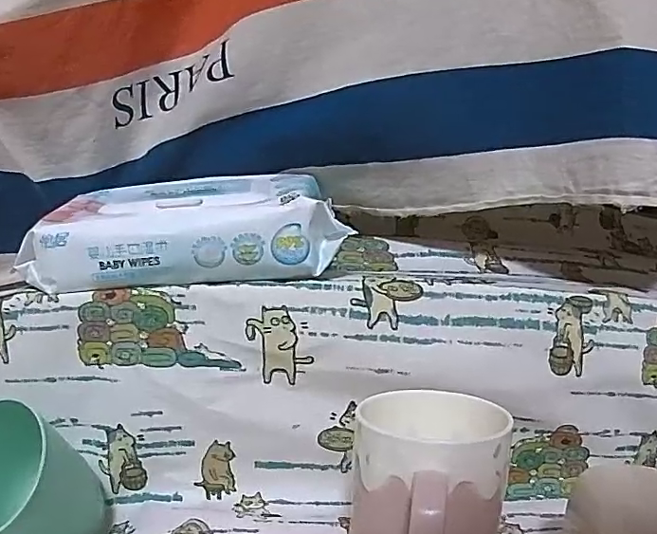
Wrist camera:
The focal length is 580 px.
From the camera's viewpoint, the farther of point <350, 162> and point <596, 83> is point <350, 162>.
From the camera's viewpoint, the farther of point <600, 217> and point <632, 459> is point <600, 217>.
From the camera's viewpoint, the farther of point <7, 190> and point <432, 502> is point <7, 190>.
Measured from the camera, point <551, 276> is 448 millimetres away.
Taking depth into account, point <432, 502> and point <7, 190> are 366 millimetres apart.
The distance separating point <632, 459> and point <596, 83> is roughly 279 millimetres.
